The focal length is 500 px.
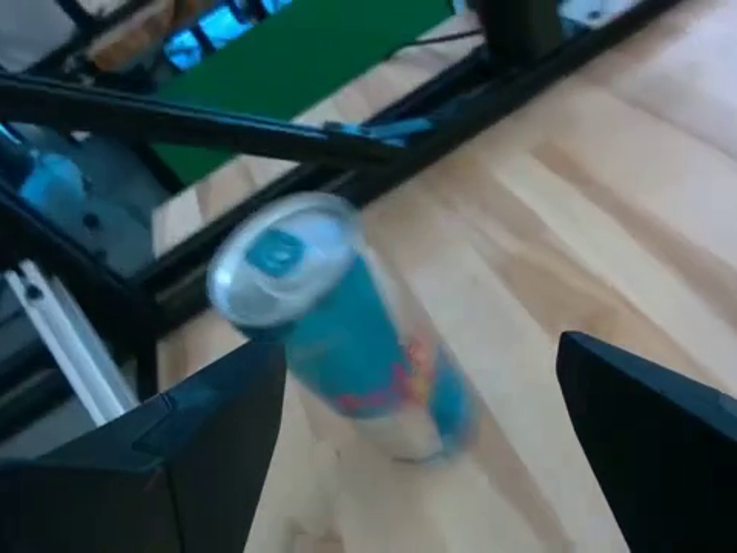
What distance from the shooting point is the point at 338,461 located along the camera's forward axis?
260 mm

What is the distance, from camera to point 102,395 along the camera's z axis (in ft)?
1.039

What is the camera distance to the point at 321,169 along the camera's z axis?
396 mm

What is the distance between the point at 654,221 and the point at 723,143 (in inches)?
2.61

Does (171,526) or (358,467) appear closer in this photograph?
(171,526)

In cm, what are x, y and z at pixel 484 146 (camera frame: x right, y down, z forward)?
(8.5, -9.5, 36.4)

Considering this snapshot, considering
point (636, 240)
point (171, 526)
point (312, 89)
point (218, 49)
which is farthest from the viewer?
point (312, 89)

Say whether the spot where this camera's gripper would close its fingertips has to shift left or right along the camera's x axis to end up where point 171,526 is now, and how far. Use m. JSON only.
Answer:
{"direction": "left", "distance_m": 0.039}

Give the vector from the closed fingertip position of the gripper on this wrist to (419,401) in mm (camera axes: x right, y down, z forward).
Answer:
(5, 31, 90)

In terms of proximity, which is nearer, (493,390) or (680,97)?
(493,390)

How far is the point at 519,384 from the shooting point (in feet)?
0.791

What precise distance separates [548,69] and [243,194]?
27.6 cm

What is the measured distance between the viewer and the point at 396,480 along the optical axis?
0.786ft

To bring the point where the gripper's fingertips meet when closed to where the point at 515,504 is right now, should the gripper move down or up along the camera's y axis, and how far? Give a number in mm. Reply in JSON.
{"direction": "down", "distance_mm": 78}

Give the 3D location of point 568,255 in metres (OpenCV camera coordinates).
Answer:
(0.111, -0.011, 0.274)

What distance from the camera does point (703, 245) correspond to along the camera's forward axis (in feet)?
0.792

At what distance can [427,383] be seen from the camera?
0.198m

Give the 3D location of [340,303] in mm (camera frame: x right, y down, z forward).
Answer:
(-8, 8, 153)

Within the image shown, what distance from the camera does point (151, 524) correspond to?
0.186 feet

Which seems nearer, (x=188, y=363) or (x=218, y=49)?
(x=188, y=363)

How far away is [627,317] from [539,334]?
0.042 metres

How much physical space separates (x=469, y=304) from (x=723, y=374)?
0.410ft

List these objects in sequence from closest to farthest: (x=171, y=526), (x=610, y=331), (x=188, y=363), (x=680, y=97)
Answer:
1. (x=171, y=526)
2. (x=610, y=331)
3. (x=680, y=97)
4. (x=188, y=363)

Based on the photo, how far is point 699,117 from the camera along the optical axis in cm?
29.1

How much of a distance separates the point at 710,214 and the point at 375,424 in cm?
20.2

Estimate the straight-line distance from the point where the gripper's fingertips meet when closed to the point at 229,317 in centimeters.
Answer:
7.3

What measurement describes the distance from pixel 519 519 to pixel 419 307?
0.128 metres
